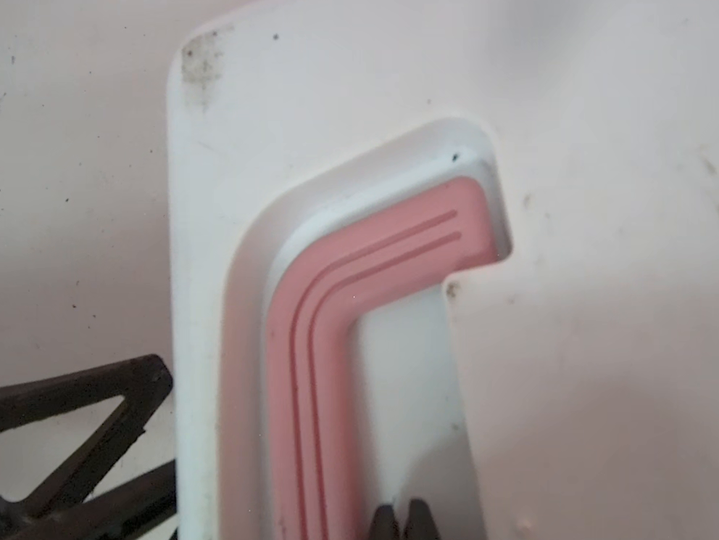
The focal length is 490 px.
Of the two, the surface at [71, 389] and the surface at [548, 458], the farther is the surface at [71, 389].
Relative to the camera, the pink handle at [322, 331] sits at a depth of 4.1 inches.
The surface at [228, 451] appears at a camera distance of 4.0 inches.
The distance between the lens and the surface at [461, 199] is 3.9 inches.
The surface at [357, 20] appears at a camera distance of 4.2 inches.
